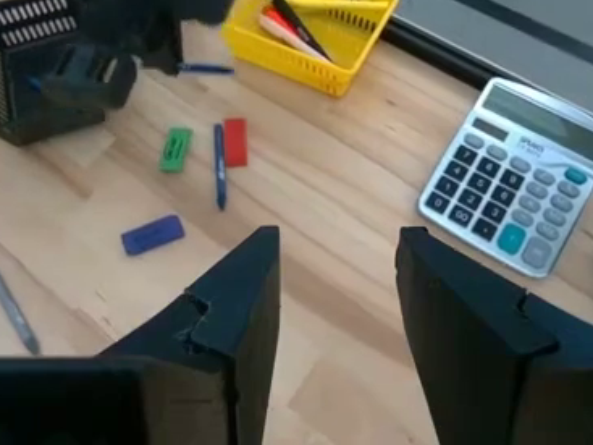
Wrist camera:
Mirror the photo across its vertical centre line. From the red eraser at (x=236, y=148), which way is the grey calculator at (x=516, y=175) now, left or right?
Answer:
Left.
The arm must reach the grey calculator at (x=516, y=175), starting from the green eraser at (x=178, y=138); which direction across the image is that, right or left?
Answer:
Right.
